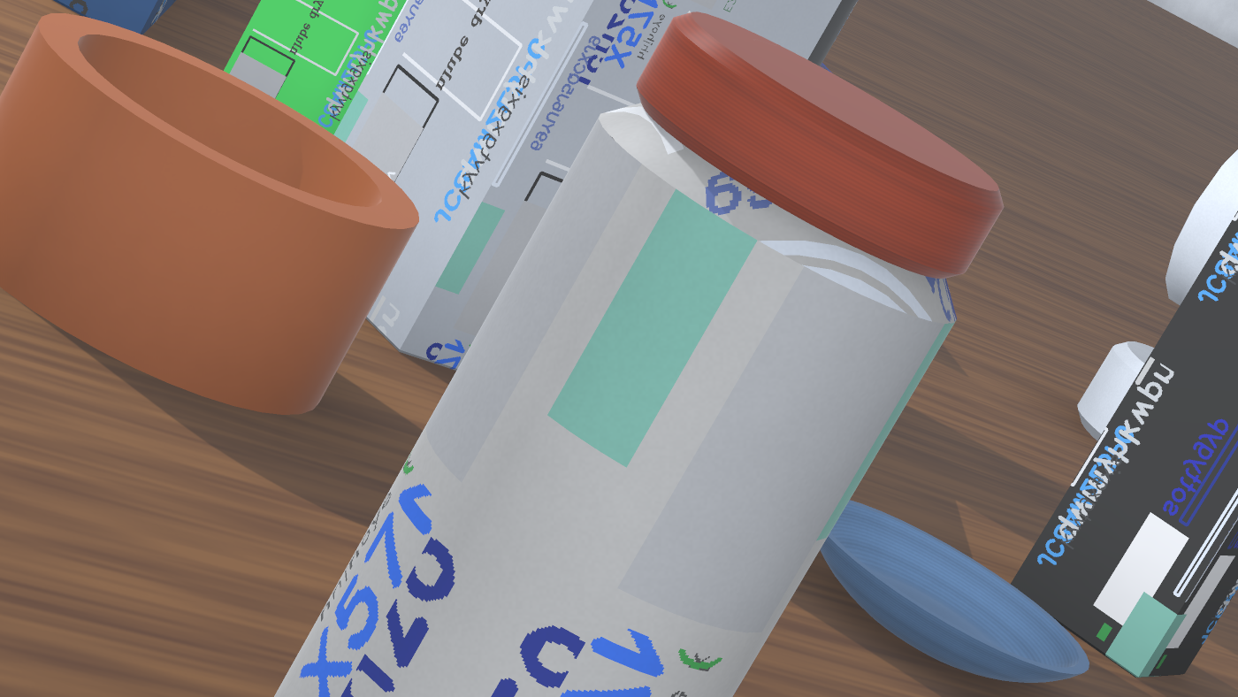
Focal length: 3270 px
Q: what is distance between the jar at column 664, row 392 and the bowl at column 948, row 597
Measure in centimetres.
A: 41.7
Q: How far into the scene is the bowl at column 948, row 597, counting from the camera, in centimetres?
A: 86.9
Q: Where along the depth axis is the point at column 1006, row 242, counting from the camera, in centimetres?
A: 166.9
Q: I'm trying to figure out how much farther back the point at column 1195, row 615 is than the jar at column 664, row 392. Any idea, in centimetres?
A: 46.7
